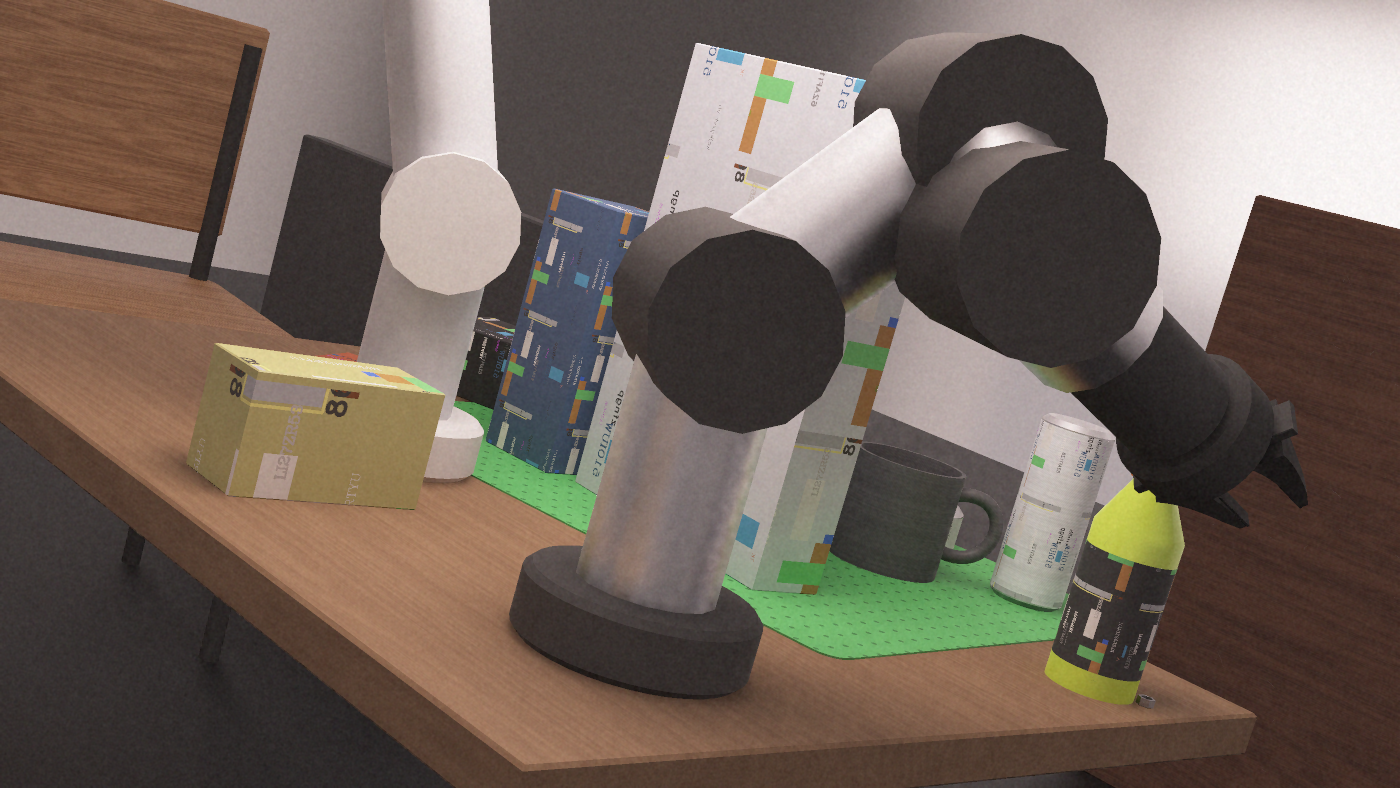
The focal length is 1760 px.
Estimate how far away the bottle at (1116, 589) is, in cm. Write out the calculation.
Physical span ≈ 5.5 cm
Edge pixels: (1075, 576), (1164, 606)
Span in pixels = √((1164 − 1075)² + (606 − 576)²) = 94 px
Distance from the camera = focal length × physical span ÷ span in pixels = 1760 × 5.5 ÷ 94 = 103.0 cm
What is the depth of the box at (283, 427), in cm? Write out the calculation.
Physical span ≈ 13.3 cm
Edge pixels: (197, 416), (430, 448)
Span in pixels = √((430 − 197)² + (448 − 416)²) = 235 px
Distance from the camera = focal length × physical span ÷ span in pixels = 1760 × 13.3 ÷ 235 = 99.6 cm
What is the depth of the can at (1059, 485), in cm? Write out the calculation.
Physical span ≈ 13.7 cm
Edge pixels: (1022, 606), (1080, 420)
Span in pixels = √((1080 − 1022)² + (606 − 420)²) = 195 px
Distance from the camera = focal length × physical span ÷ span in pixels = 1760 × 13.7 ÷ 195 = 123.7 cm
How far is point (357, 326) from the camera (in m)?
3.04
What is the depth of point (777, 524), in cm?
106.7
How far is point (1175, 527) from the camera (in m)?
1.04
